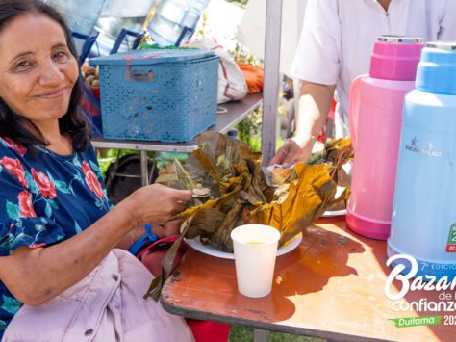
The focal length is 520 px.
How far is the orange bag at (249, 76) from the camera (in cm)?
424.6
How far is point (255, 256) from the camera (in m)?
1.056
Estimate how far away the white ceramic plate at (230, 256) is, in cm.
125.3
